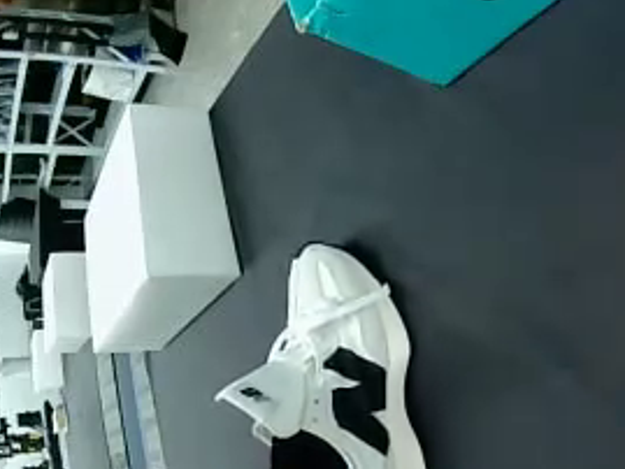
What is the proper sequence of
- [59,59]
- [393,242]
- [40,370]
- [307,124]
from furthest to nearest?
[59,59], [40,370], [307,124], [393,242]

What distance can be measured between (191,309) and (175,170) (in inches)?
8.95

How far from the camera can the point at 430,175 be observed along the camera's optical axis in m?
0.422

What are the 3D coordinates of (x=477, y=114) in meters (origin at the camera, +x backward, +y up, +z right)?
(-0.384, 0.103, 0.136)

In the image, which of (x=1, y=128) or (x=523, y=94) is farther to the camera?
(x=1, y=128)

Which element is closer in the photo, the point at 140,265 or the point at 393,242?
the point at 393,242

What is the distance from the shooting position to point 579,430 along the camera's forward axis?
0.285 metres

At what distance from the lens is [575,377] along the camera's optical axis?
0.972ft

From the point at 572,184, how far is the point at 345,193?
251 millimetres

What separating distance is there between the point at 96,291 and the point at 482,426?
2.465ft

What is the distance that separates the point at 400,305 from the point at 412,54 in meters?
0.221

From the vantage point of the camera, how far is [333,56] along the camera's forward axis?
0.544 meters

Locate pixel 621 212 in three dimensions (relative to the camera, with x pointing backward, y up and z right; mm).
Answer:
(-282, 25, 207)

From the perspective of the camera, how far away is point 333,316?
1.370 ft

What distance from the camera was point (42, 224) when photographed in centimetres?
331.3

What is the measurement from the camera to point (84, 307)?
1587 mm

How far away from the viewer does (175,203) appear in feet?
2.214

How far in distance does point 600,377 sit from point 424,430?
0.174m

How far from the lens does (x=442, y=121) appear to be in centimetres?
41.5

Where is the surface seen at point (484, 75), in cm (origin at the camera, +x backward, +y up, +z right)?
(-38.0, 13.8, 14.3)

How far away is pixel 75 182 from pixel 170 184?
4632 mm

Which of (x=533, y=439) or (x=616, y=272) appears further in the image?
(x=533, y=439)

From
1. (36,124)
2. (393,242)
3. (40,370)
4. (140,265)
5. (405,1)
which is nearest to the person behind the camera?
(405,1)
